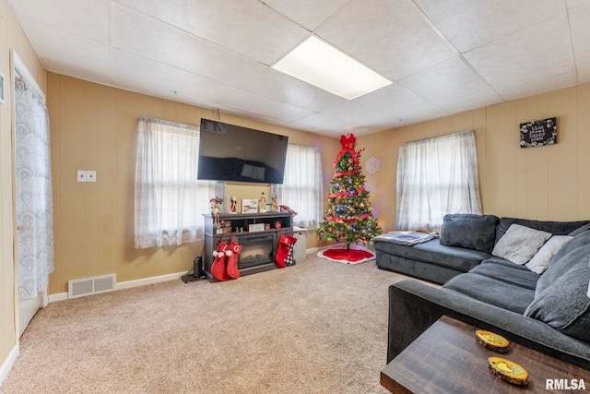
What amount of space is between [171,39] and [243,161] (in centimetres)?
192

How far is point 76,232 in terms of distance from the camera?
8.87 ft

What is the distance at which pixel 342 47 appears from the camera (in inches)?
84.2

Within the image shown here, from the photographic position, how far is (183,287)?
9.86 feet

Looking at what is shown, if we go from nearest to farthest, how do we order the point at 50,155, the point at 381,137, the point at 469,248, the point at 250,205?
the point at 50,155 → the point at 469,248 → the point at 250,205 → the point at 381,137

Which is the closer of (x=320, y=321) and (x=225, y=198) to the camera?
(x=320, y=321)

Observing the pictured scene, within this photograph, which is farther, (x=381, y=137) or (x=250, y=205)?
(x=381, y=137)

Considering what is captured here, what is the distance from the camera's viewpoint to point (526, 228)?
2770mm

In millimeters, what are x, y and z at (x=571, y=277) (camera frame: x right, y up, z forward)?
(1315, -382, 1158)

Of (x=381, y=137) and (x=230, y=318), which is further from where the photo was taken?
(x=381, y=137)

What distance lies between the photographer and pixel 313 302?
2578 millimetres

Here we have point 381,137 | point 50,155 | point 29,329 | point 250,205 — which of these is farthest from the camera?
point 381,137

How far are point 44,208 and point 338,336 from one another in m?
2.77

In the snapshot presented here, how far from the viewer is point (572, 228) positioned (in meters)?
2.58

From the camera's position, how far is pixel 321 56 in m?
2.45

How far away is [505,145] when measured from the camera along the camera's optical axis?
330 cm

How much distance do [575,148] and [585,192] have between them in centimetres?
52

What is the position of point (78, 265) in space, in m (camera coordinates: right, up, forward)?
(-2.41, -0.76, 2.71)

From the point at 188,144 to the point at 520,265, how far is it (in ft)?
13.6

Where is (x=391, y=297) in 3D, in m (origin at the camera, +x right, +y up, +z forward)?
(0.59, -0.62, 1.50)

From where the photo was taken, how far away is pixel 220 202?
351cm

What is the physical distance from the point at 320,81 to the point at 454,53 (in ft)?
4.40

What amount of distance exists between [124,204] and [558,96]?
5.40 meters
